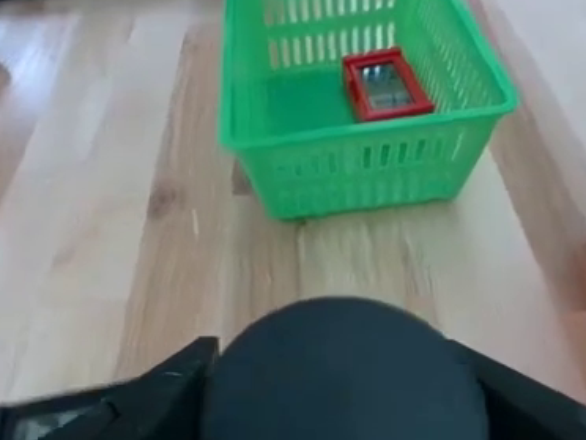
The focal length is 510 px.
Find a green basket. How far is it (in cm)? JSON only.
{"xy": [328, 164], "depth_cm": 21.1}
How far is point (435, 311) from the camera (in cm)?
20.3
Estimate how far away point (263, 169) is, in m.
0.210
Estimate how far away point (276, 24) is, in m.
0.303
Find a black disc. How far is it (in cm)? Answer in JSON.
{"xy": [345, 418], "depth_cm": 7.6}
